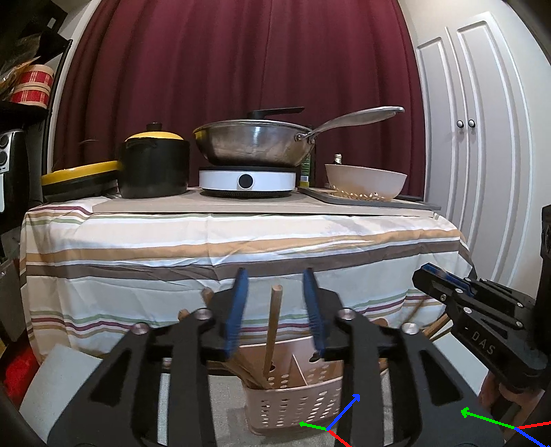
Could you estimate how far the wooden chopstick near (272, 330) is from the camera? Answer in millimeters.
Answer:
134 mm
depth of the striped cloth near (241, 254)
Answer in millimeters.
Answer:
336 mm
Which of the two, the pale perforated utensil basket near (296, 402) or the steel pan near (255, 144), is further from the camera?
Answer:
The steel pan
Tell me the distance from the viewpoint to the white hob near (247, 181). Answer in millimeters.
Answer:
427 mm
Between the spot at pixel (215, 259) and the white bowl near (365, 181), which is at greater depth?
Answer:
The white bowl near (365, 181)
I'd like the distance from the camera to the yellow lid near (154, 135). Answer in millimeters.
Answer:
417 mm
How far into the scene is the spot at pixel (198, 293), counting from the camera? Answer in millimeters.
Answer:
336 mm
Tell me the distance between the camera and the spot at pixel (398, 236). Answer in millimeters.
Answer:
387 mm
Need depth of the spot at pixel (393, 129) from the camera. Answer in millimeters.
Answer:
791 mm
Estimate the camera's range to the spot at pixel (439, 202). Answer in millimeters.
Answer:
809 mm
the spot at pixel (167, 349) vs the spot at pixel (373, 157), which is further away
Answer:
The spot at pixel (373, 157)
